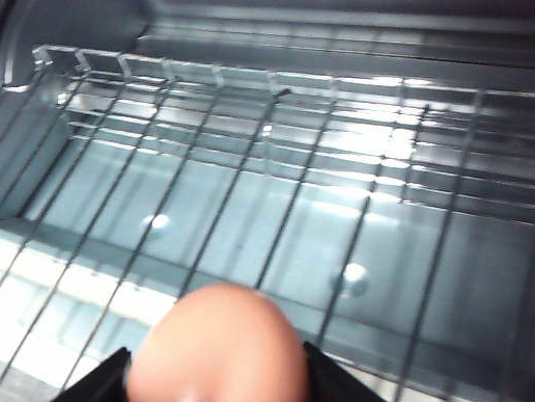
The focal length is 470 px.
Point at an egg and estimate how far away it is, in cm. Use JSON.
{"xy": [218, 386], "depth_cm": 8.9}
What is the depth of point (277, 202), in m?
0.23
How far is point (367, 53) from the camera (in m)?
0.26
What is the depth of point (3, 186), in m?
0.25
